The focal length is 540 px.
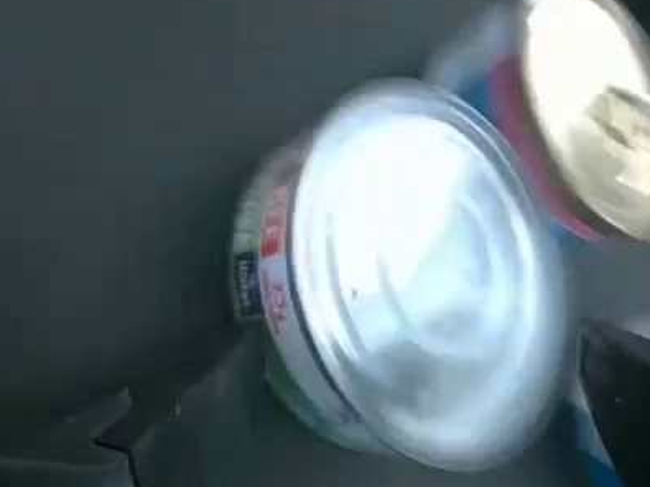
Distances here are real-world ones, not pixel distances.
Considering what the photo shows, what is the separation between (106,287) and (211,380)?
3.7 cm

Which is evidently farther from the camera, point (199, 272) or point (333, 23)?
point (333, 23)

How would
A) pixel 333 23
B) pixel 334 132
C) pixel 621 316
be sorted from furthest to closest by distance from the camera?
1. pixel 621 316
2. pixel 333 23
3. pixel 334 132

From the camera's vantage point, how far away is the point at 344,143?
0.11 m

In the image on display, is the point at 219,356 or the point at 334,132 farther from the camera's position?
the point at 334,132

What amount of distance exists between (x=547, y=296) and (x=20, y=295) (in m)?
0.12

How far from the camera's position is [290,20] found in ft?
0.49

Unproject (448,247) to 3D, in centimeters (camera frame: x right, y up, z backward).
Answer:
(2.8, -0.1, -11.8)

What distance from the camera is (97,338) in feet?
0.35

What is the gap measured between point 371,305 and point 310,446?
45mm

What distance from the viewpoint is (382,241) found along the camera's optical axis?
0.11 meters

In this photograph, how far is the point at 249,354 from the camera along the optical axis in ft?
0.33

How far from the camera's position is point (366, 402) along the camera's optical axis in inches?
3.91

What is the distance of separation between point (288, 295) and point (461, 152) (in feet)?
0.19

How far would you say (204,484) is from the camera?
8.4 centimetres

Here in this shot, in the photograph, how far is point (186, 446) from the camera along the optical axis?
0.253 feet

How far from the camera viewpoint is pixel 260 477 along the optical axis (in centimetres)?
12.0

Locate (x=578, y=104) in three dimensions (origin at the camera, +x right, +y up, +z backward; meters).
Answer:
(0.074, 0.041, -0.152)

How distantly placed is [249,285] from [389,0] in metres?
0.12

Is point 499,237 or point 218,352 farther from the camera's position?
point 499,237

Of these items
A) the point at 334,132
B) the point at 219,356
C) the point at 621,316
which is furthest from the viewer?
the point at 621,316

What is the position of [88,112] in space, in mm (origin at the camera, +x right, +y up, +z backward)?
(-48, 27, -113)

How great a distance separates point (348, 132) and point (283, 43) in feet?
0.17
